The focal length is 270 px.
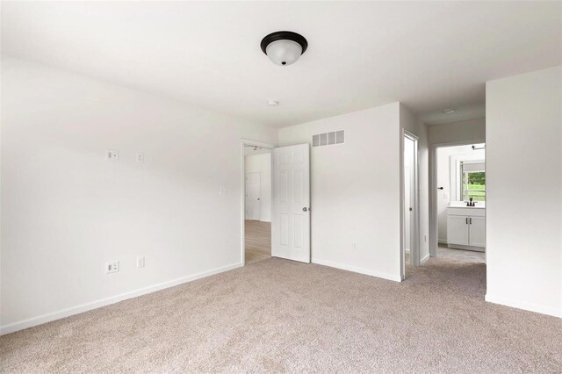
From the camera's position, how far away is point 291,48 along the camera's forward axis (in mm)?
2029

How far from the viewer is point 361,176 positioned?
3.93 m

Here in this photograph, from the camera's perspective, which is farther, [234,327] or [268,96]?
[268,96]

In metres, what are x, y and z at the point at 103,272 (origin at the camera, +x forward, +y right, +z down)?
(2.82, -1.89, 0.91)

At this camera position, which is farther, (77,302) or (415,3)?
(77,302)

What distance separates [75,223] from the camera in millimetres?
2645

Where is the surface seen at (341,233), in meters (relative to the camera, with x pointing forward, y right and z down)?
(4.14, 0.94, 0.73)

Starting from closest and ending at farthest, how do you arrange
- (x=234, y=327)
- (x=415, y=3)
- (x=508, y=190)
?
(x=415, y=3), (x=234, y=327), (x=508, y=190)

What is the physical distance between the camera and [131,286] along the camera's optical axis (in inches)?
120

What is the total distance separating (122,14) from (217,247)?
298cm

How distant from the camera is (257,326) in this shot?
237cm

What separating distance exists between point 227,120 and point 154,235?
6.48 feet

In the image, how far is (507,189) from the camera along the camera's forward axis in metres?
2.81

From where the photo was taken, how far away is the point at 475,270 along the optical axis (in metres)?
4.00

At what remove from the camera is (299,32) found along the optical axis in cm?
195

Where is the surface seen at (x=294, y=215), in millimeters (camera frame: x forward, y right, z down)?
(4664, 239, 500)

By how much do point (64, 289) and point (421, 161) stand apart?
5134mm

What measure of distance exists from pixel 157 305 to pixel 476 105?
187 inches

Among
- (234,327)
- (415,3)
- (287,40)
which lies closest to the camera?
(415,3)

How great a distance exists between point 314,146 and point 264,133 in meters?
0.95

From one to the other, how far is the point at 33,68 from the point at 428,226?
5.75 metres

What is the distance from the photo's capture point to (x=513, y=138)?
2.77 metres
